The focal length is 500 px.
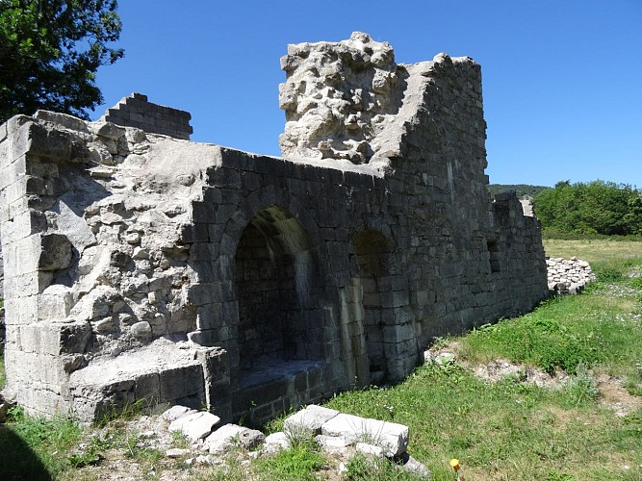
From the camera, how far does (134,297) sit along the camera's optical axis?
5.18m

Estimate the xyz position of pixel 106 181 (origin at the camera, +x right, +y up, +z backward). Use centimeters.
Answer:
(-247, 68, -574)

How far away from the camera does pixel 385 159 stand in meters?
8.90

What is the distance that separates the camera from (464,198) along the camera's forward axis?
1117 centimetres

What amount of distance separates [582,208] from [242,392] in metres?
56.7

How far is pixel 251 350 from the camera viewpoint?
24.7ft

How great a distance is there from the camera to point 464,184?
36.9 feet

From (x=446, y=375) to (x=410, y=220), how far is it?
2802 mm

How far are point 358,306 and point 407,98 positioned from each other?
473cm

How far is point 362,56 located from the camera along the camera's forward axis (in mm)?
9711

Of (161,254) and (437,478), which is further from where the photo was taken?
(161,254)

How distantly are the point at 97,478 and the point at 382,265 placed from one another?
19.2 feet

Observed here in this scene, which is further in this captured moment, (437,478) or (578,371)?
(578,371)

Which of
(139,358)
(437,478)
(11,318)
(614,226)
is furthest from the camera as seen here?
(614,226)

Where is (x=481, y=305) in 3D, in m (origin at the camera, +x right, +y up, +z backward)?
(3.59, -1.45, -11.13)

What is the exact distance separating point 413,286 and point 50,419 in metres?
6.08

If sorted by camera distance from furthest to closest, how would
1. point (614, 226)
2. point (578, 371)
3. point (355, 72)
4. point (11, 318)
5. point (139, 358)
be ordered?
1. point (614, 226)
2. point (355, 72)
3. point (578, 371)
4. point (11, 318)
5. point (139, 358)

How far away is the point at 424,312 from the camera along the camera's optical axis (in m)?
9.22

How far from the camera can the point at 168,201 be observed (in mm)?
5758

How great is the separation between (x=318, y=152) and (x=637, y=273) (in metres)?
17.0

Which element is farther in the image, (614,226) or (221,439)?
(614,226)

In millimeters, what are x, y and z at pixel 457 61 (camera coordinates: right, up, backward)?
(3151, 4139, -11500)

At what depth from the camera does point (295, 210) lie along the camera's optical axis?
682 cm
